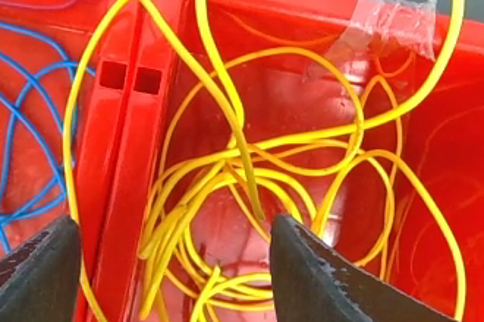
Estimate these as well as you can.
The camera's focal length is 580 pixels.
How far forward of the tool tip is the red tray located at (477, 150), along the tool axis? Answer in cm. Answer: roughly 3.4 cm
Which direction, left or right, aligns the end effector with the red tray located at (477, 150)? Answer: right
